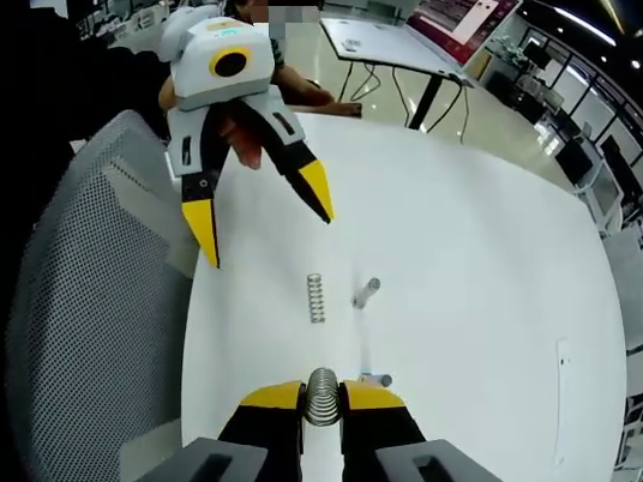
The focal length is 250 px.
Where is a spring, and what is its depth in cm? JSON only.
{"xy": [316, 279], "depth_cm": 28.0}
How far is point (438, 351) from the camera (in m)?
0.261
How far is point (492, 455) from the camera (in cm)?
20.7
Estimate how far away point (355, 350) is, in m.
0.255
